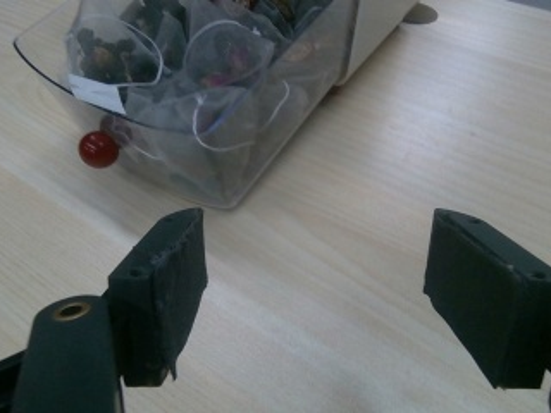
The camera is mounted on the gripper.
which one closer to camera, the pale wooden table seen at x=510, y=129 or the red knob seen at x=99, y=148? The red knob
